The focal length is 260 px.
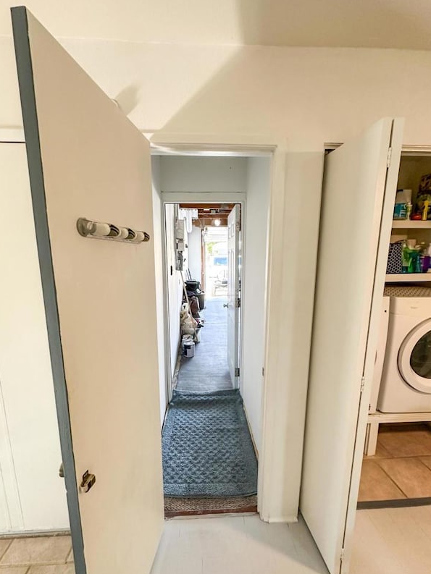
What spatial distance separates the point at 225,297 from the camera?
9294 mm

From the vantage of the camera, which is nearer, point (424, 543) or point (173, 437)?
point (424, 543)

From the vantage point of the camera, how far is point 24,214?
1.20 m

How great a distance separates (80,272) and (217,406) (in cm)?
243

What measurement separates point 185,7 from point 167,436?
2.69 metres

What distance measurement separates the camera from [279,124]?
128cm

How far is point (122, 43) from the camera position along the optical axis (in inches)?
47.7

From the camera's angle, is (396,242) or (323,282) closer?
(323,282)

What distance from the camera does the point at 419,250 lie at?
204 cm

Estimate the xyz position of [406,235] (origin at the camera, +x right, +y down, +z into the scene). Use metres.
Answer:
(1.65, -0.44, 2.29)

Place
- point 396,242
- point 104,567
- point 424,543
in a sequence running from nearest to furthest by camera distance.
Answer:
1. point 104,567
2. point 424,543
3. point 396,242

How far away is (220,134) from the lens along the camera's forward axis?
1262 mm

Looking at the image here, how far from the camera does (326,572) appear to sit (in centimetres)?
125

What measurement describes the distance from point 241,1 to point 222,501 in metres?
2.57

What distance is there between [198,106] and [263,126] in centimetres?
32

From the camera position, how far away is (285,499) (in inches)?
59.4

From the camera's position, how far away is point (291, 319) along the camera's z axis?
54.6 inches

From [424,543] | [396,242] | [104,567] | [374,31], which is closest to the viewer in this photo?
[104,567]

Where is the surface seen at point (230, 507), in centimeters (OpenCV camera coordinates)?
(10, 141, 161)

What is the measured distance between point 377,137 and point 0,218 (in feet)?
5.26

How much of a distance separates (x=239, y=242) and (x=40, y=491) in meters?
2.45

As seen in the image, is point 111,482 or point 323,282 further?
point 323,282

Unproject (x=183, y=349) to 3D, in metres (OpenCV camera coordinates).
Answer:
(-0.51, 1.02, 4.11)
